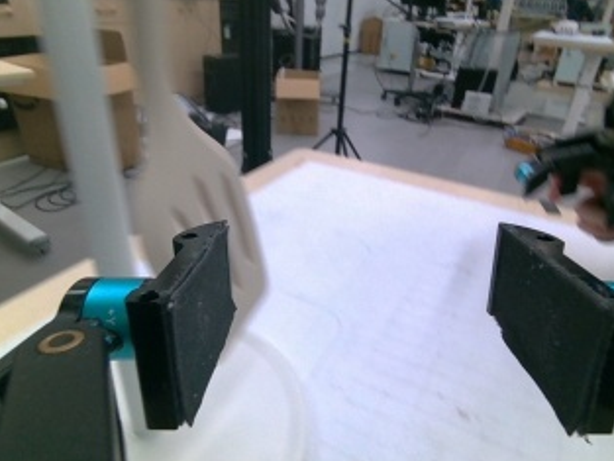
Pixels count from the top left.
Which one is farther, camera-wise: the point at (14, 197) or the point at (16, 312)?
The point at (14, 197), I'd say.

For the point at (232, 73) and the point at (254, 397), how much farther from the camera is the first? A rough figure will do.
My estimate is 2711 mm.

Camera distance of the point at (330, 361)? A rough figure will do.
Depth: 340 mm.

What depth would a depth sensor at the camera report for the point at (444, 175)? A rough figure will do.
Looks like 2335 mm.

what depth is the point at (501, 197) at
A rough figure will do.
Roughly 664 mm.

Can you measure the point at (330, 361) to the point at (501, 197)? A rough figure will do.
Around 463 mm, point to point.

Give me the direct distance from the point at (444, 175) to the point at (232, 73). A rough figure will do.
Just about 1660 mm.

